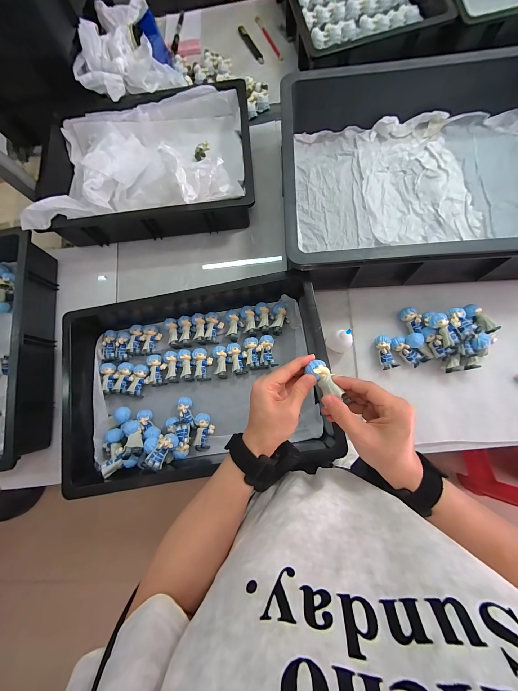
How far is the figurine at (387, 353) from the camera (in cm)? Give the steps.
Endpoints: (379, 335), (391, 368)
Actual size ≈ 6.6 cm
Size in the image = √((391 - 379)² + (368 - 335)²) = 35 px
Focal length ≈ 250 px
Distance from the camera = focal length × actual size / size in the image = 250 × 6.6 / 35 = 47.1 cm
